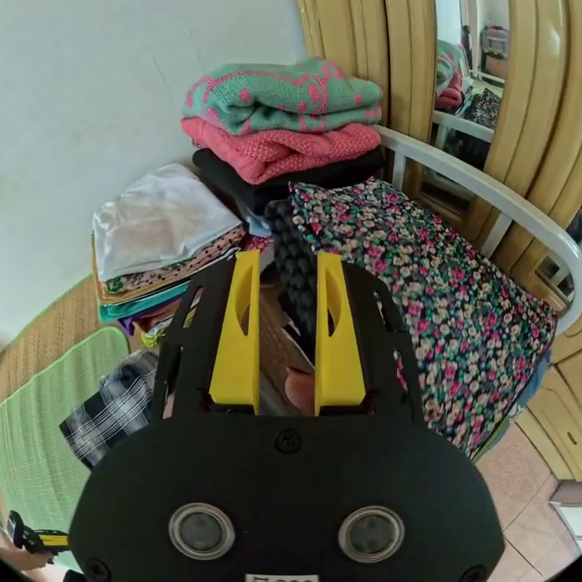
How much distance separates the camera from pixel <334, 442> in metres? Round it. Format: JSON
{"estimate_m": 0.05}
What's the camera depth reading for pixel <207, 388> in metres? Round it. Format: JSON
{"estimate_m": 0.06}
Which object lies further away from the lens, pixel <297, 234> or pixel <263, 431>? Format: JSON
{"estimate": "pixel <297, 234>"}
Estimate depth: pixel <189, 385>. [metres] Round it. Format: JSON
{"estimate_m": 0.06}
Measure how much further back pixel <187, 274> is relative to pixel <419, 340>. [metres] Round it. Format: JSON
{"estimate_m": 0.15}
